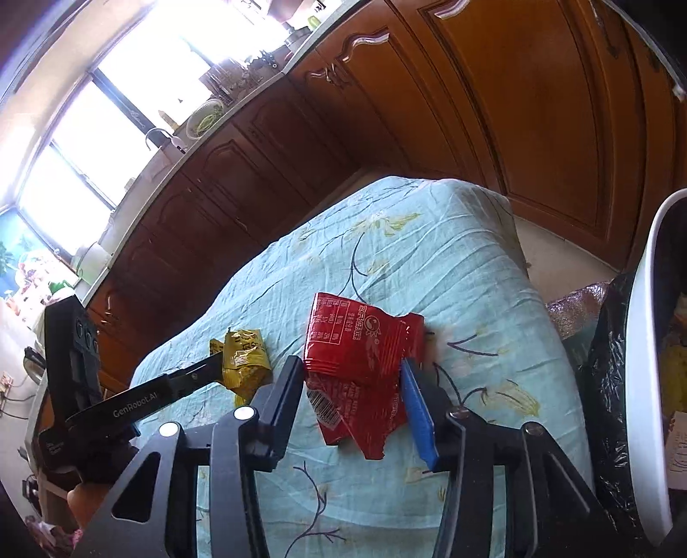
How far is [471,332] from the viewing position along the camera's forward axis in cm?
12.6

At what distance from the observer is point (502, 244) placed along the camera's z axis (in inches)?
6.22

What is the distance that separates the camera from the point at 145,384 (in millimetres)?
114

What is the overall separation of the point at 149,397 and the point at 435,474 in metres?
0.158

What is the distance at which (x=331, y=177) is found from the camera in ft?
4.468

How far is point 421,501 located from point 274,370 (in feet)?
0.499

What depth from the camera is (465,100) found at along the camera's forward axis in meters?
0.442

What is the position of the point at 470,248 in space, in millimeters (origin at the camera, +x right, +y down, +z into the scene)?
(77, -29, 153)

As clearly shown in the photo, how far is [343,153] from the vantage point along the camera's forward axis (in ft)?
4.303

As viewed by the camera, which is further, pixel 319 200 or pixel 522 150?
pixel 319 200

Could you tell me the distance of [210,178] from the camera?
1.108 metres

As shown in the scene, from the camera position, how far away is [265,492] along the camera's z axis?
0.458 feet

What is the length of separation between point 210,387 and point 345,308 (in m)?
0.217

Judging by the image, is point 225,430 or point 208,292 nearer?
point 225,430

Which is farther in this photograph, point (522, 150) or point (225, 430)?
point (522, 150)

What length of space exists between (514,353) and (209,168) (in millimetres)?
1408

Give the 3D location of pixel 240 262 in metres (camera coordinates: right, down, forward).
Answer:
(-0.613, -0.179, 1.404)

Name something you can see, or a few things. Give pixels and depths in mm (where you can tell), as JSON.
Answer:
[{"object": "red crumpled wrapper", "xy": [360, 348], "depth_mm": 118}, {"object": "white-rimmed trash bin", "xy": [644, 386]}, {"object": "bright window", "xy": [107, 120]}]
